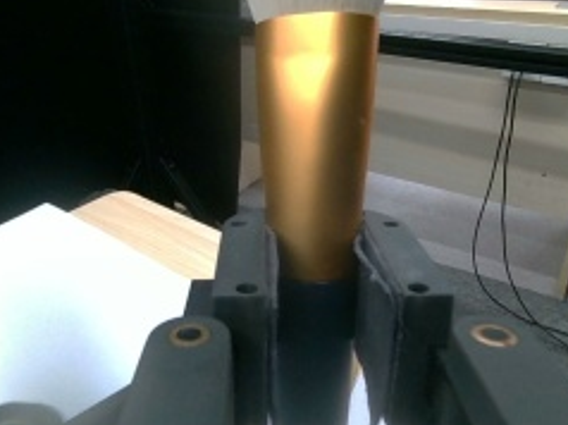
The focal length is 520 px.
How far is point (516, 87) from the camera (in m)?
1.221
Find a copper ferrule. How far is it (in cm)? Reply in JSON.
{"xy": [316, 46], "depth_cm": 8.0}
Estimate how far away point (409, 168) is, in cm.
151.0
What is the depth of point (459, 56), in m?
0.922
